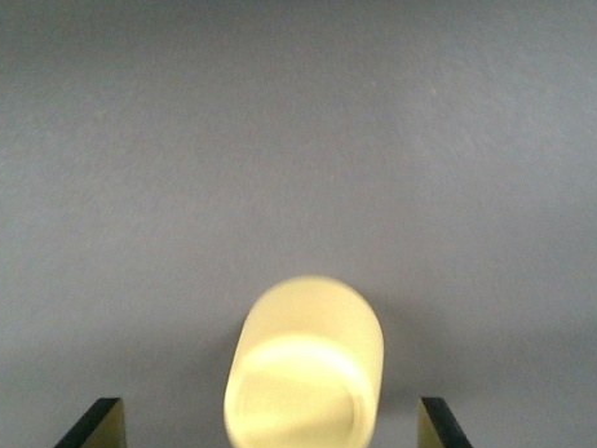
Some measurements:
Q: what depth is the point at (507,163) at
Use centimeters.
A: 25.8
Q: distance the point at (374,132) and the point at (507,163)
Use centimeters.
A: 7.0
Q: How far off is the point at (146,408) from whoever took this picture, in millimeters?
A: 270
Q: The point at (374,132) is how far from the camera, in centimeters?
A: 26.1
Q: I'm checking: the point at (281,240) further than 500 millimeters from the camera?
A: No.
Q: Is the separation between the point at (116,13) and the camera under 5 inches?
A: No.
